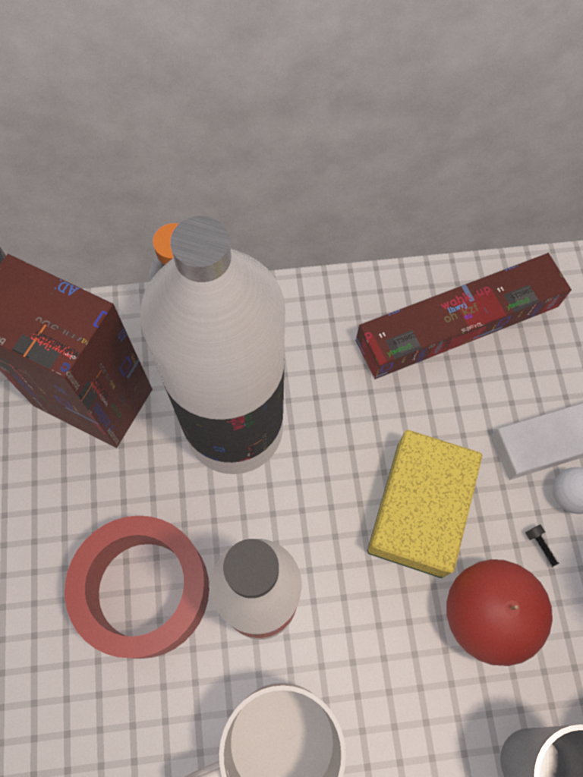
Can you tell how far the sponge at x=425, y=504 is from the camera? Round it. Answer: around 60 centimetres
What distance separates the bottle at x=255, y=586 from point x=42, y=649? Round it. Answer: around 29 centimetres
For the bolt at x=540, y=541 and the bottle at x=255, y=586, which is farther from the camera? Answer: the bolt
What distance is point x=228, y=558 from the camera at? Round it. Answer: around 40 centimetres
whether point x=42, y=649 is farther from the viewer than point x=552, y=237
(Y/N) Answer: N
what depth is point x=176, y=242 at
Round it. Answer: around 37 centimetres
